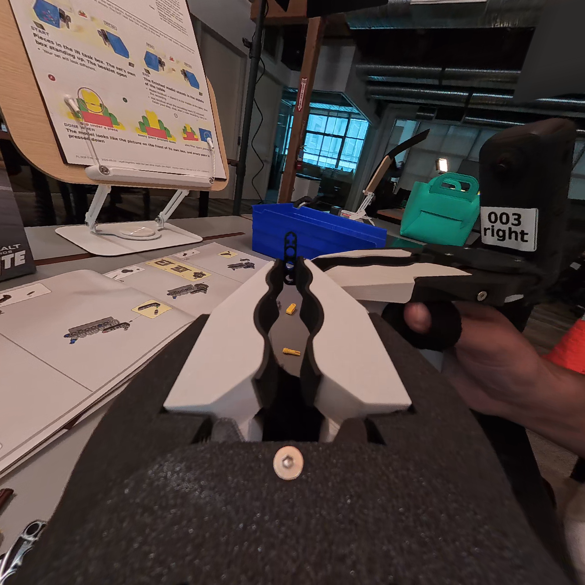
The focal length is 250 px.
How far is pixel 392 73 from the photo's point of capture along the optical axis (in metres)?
4.524

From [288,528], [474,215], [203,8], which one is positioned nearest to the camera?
[288,528]

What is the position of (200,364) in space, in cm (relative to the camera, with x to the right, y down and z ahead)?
(-2.8, 2.2, 7.6)

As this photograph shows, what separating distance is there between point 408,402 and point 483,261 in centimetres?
14.0

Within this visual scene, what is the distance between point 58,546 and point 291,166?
4858mm

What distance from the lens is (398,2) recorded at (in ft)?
8.385

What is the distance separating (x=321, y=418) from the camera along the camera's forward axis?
21.4 centimetres

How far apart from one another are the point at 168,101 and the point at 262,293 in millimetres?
517

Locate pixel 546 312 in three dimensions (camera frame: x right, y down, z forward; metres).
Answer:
(3.115, 0.245, 3.010)

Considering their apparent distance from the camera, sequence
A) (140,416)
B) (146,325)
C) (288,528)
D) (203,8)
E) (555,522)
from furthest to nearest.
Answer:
(203,8)
(146,325)
(555,522)
(140,416)
(288,528)

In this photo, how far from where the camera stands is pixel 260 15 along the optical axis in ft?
2.142

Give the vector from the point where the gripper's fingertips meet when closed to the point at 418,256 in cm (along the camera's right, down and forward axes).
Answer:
(9.8, -1.4, 3.7)

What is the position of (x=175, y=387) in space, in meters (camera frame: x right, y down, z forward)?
(-0.033, 0.027, 0.069)

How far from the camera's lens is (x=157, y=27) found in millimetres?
421

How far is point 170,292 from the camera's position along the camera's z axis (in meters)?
0.344

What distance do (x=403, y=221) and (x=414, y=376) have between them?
1409 millimetres

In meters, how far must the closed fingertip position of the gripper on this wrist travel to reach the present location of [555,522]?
0.243

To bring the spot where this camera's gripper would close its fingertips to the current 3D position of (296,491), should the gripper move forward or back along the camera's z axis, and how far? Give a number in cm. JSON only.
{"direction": "back", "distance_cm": 10.7}

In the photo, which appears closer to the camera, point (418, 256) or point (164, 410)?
point (164, 410)

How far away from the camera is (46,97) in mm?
306

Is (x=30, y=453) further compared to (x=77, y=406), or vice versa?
(x=77, y=406)

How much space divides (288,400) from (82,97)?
476 millimetres

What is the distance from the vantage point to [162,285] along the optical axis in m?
0.354

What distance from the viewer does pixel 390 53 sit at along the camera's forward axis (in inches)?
173.62

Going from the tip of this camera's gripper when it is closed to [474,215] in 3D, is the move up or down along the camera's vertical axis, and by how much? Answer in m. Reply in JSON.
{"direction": "up", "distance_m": 0.337}

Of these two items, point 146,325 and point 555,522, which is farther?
point 146,325

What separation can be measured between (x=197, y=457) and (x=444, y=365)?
205mm
